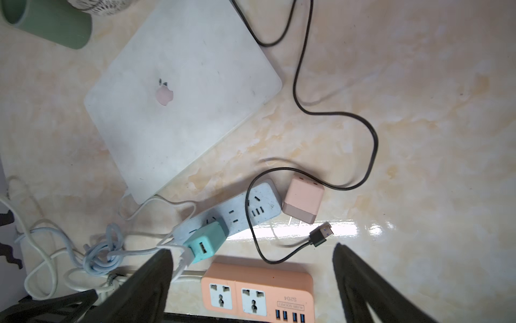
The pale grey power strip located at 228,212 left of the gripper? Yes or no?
Yes.
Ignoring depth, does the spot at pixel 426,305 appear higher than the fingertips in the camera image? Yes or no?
No.
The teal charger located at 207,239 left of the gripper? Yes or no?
Yes.
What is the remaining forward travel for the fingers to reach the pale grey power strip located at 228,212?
It's 0.134 m.
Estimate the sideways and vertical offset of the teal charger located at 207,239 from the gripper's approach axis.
Go 0.056 m left and 0.089 m down.
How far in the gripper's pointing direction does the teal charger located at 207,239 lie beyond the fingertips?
0.089 m or so.
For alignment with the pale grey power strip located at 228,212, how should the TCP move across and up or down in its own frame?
It's 0.037 m left and 0.091 m down.
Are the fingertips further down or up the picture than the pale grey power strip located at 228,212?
The fingertips are further down in the picture.
